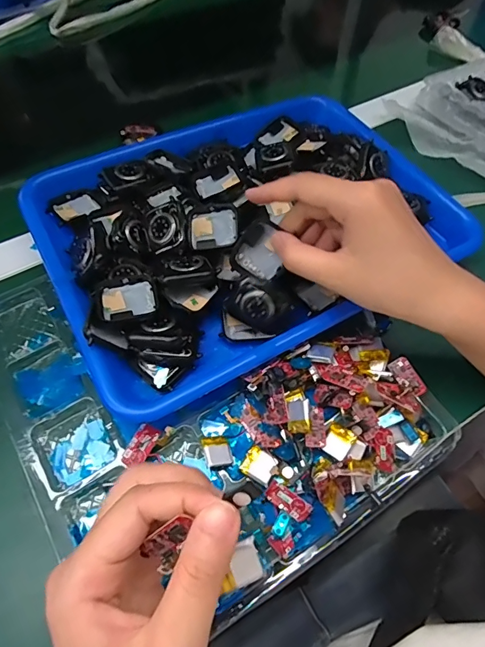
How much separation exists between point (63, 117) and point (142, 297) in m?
0.945

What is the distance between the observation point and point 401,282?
24.9 cm

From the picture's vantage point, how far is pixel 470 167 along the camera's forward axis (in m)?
0.417

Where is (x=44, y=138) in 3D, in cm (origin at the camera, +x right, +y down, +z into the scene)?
(-48.3, -45.2, 103.7)

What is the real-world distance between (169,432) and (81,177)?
0.770 feet

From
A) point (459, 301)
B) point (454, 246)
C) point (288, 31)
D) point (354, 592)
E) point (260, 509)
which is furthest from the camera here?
point (288, 31)

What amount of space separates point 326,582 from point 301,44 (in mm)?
1268

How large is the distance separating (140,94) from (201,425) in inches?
28.44

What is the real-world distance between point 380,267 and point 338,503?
0.477ft

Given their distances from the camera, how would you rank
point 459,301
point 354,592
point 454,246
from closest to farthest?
1. point 459,301
2. point 454,246
3. point 354,592

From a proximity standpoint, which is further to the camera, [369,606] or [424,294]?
[369,606]

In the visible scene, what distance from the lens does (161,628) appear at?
0.146 meters

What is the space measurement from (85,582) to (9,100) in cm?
111.6

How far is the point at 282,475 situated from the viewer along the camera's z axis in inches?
10.52

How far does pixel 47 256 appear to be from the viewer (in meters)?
0.320

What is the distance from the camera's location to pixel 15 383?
309 millimetres

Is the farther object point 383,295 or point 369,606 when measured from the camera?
point 369,606

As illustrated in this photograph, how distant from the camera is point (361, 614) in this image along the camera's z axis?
366mm

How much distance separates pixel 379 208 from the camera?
236 millimetres

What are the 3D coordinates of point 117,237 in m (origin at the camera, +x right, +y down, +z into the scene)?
(-0.096, -0.066, 0.326)

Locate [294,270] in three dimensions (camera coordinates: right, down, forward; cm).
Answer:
(3.3, -3.4, 27.3)

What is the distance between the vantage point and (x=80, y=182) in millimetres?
368

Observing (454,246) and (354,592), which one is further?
(354,592)
